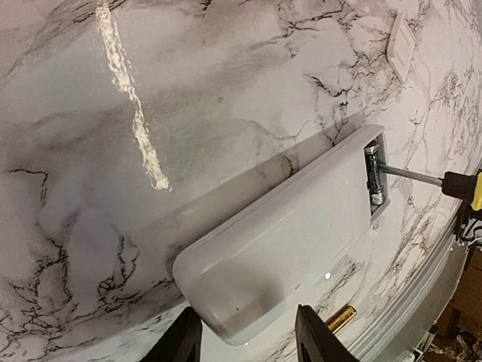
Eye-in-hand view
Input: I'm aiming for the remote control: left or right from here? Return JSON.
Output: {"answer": "right"}
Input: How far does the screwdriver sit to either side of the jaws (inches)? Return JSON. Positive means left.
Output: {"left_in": -4.1}
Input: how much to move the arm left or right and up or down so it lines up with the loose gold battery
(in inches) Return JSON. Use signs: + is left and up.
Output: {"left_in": -2.9, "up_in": -3.0}
